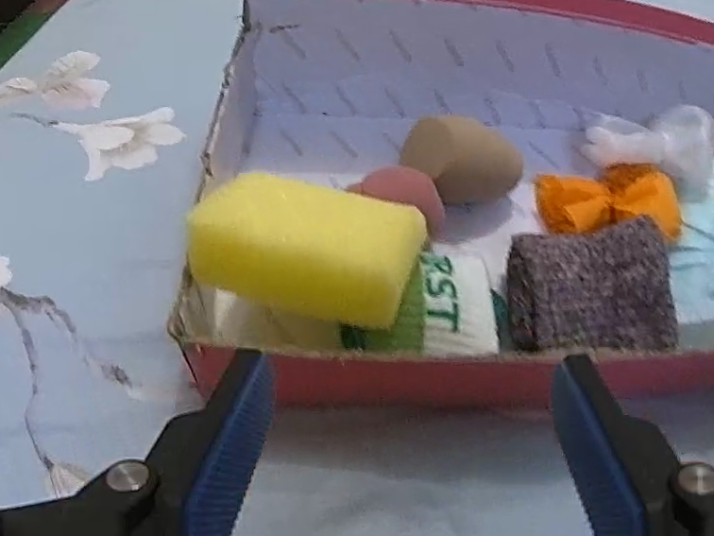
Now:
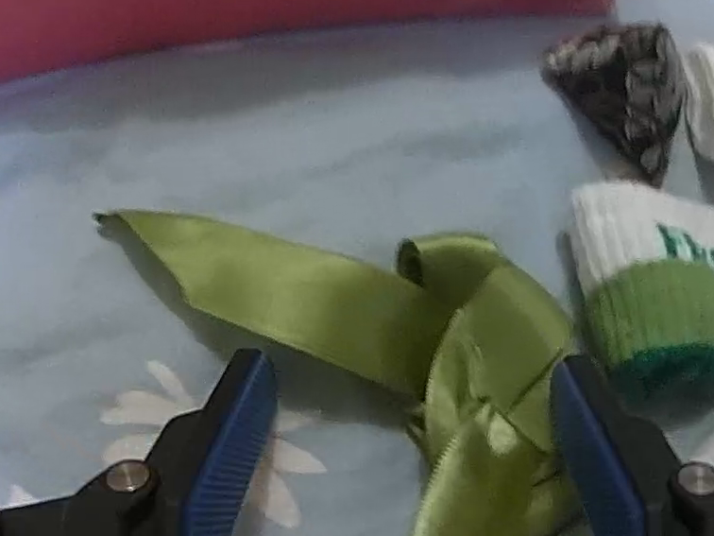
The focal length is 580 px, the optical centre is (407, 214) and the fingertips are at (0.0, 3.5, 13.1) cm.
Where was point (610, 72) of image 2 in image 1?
out of view
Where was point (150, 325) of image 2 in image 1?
out of view
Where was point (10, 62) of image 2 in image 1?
[343, 399]
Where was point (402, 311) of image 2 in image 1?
out of view
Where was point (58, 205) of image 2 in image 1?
out of view
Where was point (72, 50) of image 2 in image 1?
[404, 400]
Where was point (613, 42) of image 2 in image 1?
out of view
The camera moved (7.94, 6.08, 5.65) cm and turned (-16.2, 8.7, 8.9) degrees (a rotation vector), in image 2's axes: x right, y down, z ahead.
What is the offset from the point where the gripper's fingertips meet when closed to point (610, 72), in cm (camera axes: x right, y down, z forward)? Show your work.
Match in image 1: out of view, so can't triangulate
Estimated depth ~ 15.8 cm
Right of the camera ~ 5.9 cm
Down from the camera ~ -4.1 cm
From the fingertips = (right, down, depth) - fingertips = (5.9, -4.1, 15.8) - (0.0, 3.5, 13.1) = (5.9, -7.6, 2.7) cm
Would closing now pinch that exact spot? no
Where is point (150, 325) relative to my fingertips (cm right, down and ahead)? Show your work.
Match in image 1: out of view, so can't triangulate
Estimated depth ~ 12.4 cm
Right of the camera ~ -6.0 cm
Down from the camera ~ 2.6 cm
From the fingertips = (right, down, depth) - fingertips = (-6.0, 2.6, 12.4) - (0.0, 3.5, 13.1) = (-6.0, -0.9, -0.7) cm
Would closing now pinch that exact spot? no
